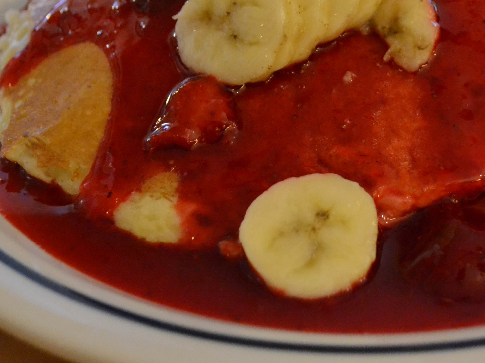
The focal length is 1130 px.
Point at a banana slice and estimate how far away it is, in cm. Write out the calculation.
Position in the image: (311, 235)
Opposite edges: (241, 243), (376, 226)
Size in pixels = sqrt((376 - 241)^2 + (243 - 226)^2) = 136 px
Real size: about 3.1 cm
Depth = focal length * real size / size in pixels = 1130 * 3.1 / 136 = 25.8 cm
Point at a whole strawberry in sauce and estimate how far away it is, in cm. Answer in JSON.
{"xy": [469, 254], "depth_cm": 25.2}
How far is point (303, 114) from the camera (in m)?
0.274
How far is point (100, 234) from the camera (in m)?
0.266
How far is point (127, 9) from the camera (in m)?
0.294
